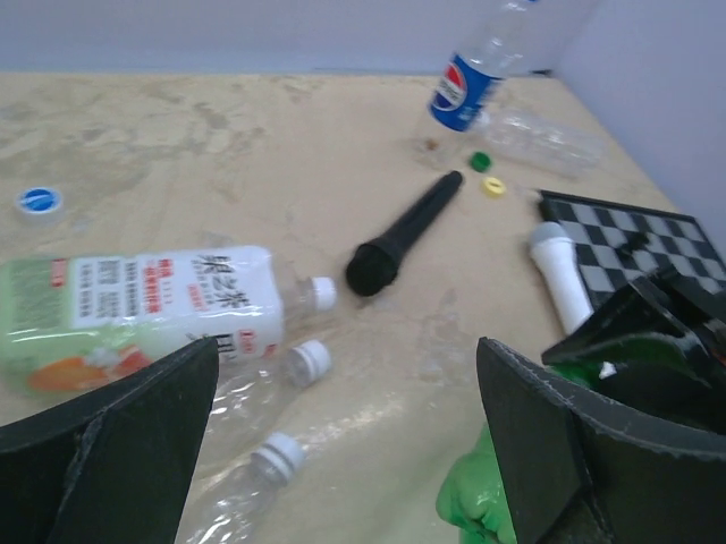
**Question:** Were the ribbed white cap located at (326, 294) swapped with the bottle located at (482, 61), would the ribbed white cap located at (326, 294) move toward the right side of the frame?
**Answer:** yes

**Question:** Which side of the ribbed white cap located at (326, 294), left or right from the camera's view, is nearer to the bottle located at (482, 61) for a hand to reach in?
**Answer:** right

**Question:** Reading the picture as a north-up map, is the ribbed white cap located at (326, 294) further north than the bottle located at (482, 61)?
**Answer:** no

